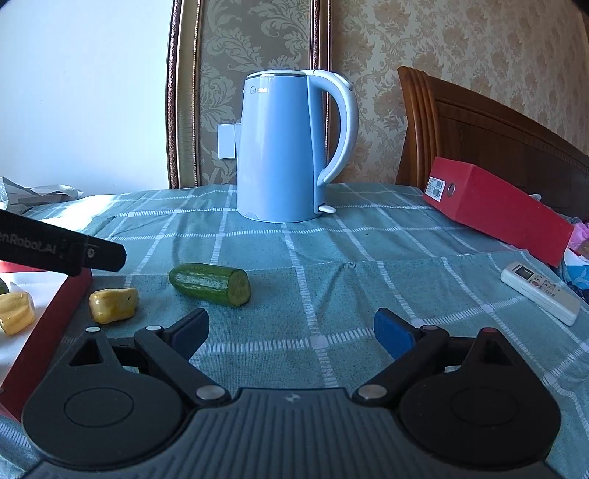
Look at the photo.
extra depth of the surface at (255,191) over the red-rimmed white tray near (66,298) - 23.2 cm
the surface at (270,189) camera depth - 40.3 cm
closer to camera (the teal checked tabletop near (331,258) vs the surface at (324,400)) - The surface at (324,400)
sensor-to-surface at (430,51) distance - 65.5 cm
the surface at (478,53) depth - 66.6 cm
